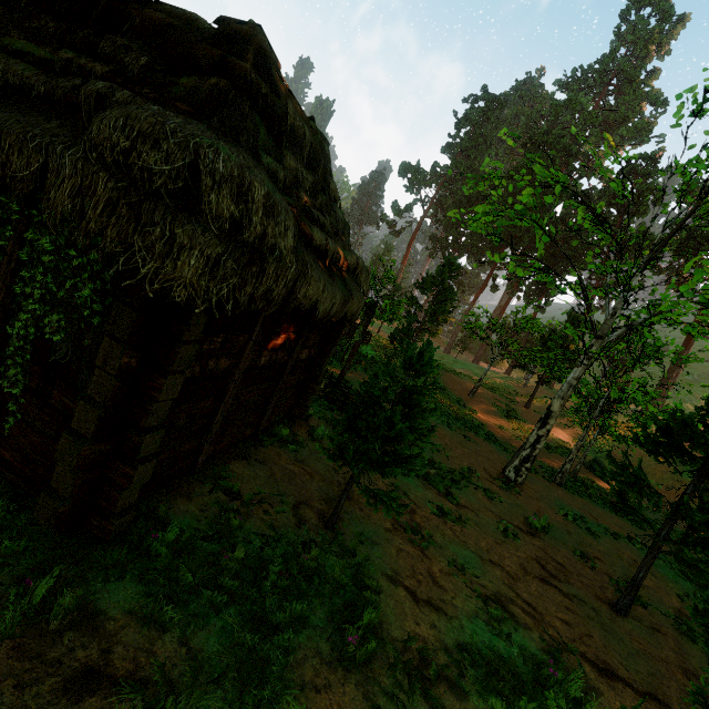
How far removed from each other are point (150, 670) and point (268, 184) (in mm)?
4899

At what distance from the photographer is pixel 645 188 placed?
40906 millimetres

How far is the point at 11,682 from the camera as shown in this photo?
2.79 m

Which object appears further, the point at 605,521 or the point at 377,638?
the point at 605,521

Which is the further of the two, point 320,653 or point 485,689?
point 485,689

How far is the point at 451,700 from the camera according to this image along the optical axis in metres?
4.37

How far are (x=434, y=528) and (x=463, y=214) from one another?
166 ft

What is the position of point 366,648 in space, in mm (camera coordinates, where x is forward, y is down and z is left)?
(4199, 3484, -138)

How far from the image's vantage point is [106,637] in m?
3.35

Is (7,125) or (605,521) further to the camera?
(605,521)

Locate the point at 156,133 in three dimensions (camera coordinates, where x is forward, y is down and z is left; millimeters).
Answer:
(3180, -1982, 1774)

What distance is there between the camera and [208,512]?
5367mm

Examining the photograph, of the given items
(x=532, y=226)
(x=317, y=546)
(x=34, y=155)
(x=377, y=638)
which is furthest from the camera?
(x=532, y=226)

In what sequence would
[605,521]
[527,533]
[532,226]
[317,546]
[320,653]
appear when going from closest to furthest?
[320,653]
[317,546]
[527,533]
[605,521]
[532,226]

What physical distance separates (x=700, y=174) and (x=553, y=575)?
1081 centimetres

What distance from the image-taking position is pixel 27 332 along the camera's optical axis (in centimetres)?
411

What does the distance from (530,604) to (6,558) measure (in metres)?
8.37

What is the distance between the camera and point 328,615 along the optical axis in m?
4.62

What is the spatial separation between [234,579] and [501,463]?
12.7 meters

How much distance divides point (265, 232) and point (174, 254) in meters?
1.13

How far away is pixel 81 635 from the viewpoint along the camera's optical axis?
129 inches

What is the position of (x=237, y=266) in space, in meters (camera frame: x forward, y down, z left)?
(3.61, -0.90, 1.19)

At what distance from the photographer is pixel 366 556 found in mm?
5980
